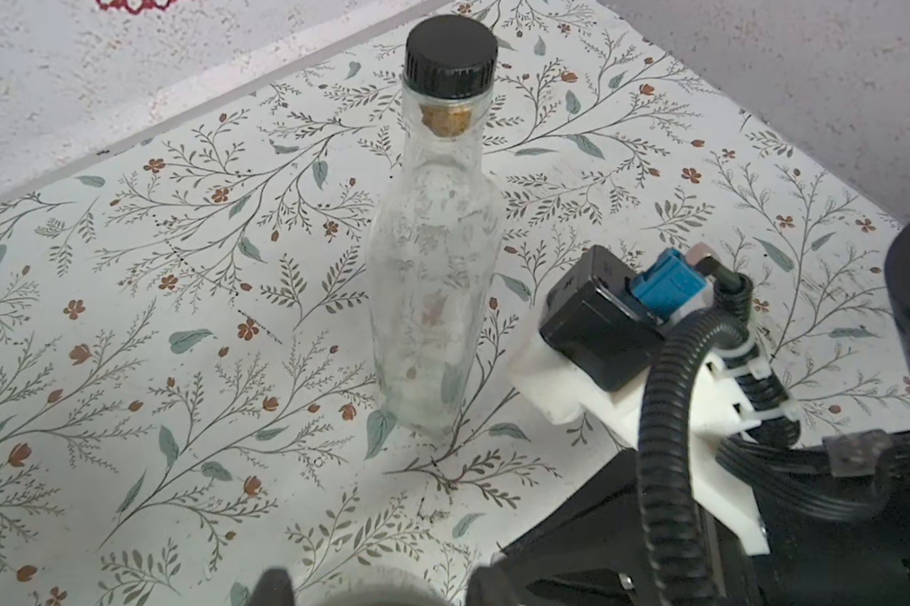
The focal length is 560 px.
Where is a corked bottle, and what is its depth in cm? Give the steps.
Location: (437, 225)
Endpoints: (377, 213), (499, 236)
Span in the image = √((499 - 377)² + (236 - 213)²) = 124 px
Real span ≈ 5.2 cm
Distance = focal length · real span / span in the image = 560 · 5.2 / 124 = 23.5 cm
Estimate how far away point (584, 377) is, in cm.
16.8
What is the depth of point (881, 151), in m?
0.503
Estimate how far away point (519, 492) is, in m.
0.358
